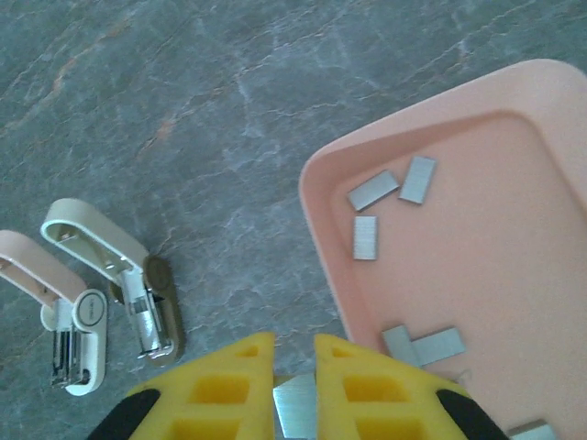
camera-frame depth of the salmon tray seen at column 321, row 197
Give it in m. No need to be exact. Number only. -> 0.20
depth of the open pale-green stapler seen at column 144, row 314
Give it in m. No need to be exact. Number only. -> 0.21
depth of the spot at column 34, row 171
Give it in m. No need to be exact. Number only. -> 0.27
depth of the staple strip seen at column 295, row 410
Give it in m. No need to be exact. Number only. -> 0.09
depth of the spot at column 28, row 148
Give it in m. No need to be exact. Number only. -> 0.28
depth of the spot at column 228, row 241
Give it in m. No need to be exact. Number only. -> 0.22
